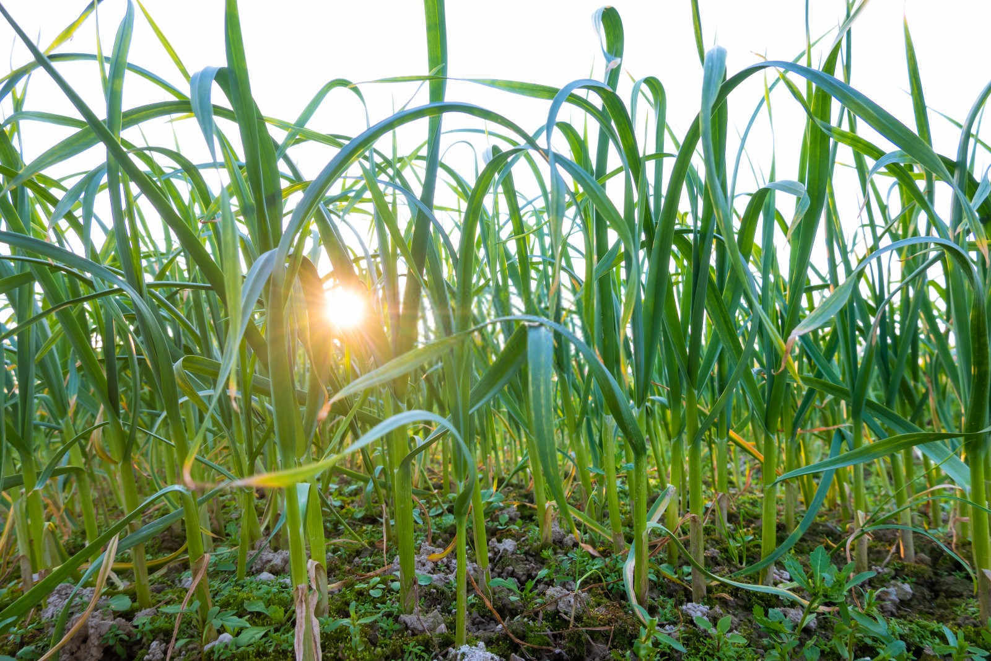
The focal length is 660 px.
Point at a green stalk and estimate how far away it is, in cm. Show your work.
Location: (402, 517)
Edge pixels: (391, 404), (409, 612)
Span in the image = sqrt((409 - 391)^2 + (612 - 404)^2) = 209 px
Physical span ≈ 17.0 cm
Depth = focal length * physical span / span in the image = 660 * 17.0 / 209 = 53.7 cm
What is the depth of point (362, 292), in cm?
51.1
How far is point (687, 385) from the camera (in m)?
0.605
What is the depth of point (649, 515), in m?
0.566
